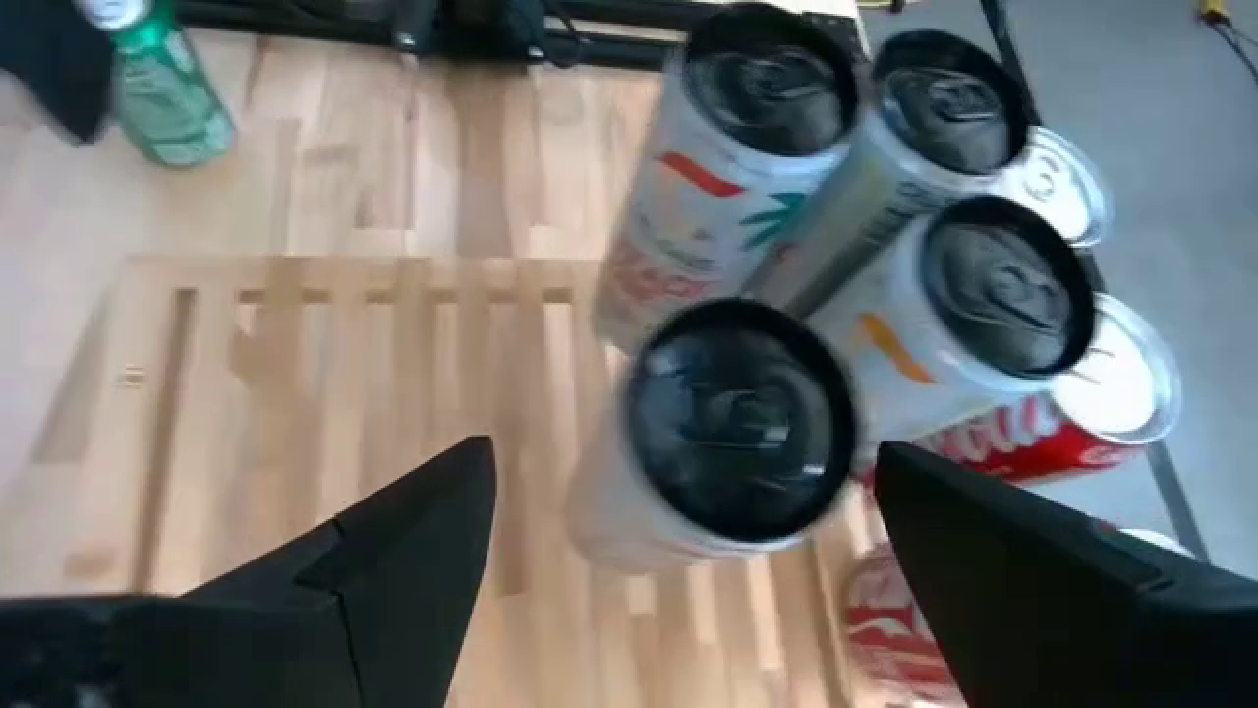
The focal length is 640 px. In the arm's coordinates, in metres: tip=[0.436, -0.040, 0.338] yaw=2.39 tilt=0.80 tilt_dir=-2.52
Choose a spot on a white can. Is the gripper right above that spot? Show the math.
White can: pixel (738, 425)
Going straight down, the gripper lands at: (683, 478)
Gap right in the picture ≈ 0.011 m
Gap up in the picture ≈ 0.010 m
Picture right, in the arm's axes = (cos(yaw), sin(yaw)) = (cos(2.39), sin(2.39)) = (-0.731, 0.683)
Picture up, in the arm's axes = (-sin(yaw), cos(yaw)) = (-0.683, -0.731)
Move = gap right * picture right + gap up * picture up = 0.011 * (-0.731, 0.683) + 0.010 * (-0.683, -0.731) = (-0.015, 0.000) m
New position = tip + move = (0.436, -0.040) + (-0.015, 0.000) = (0.421, -0.040) m
Length of the move = sqrt((-0.015)^2 + 0.000^2) = 0.015 m
Lined up (within 0.02 m)? 0.015 < 0.02, so yes
